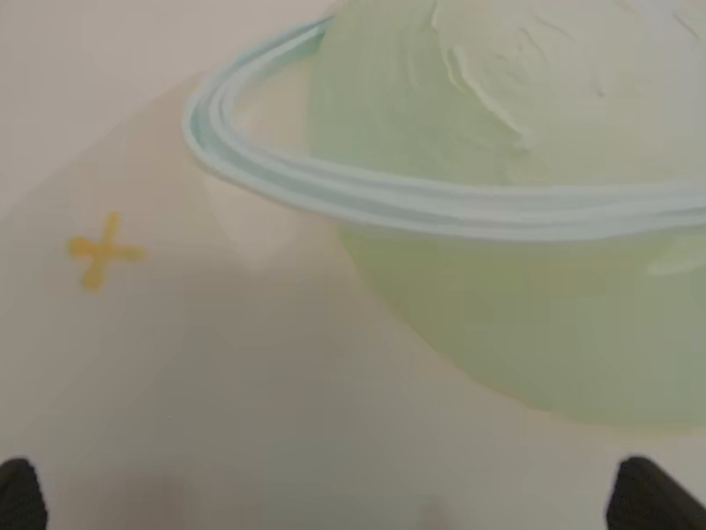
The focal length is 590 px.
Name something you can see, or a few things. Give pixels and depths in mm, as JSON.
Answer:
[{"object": "ringed planet", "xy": [559, 161], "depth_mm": 206}]

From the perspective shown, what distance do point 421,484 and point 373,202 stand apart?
0.257 feet

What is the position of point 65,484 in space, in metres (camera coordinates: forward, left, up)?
(0.168, 0.077, -0.053)

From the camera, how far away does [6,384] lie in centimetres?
17.5

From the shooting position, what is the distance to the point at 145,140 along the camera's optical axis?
0.677 ft

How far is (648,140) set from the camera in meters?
0.21

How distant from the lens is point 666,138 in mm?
209

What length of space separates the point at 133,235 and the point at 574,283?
0.464 ft

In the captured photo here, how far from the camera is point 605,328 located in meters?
0.19

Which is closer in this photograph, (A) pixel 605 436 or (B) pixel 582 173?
(A) pixel 605 436

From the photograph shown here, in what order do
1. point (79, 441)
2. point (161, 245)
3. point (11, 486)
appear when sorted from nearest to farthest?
1. point (11, 486)
2. point (79, 441)
3. point (161, 245)

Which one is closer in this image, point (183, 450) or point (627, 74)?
point (183, 450)

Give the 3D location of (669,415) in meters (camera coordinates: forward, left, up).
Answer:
(0.181, -0.090, -0.038)

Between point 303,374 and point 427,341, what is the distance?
0.04 meters

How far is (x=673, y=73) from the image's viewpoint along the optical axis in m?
0.22

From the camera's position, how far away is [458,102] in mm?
212

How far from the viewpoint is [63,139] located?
0.20 meters

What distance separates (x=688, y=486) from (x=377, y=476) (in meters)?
0.09
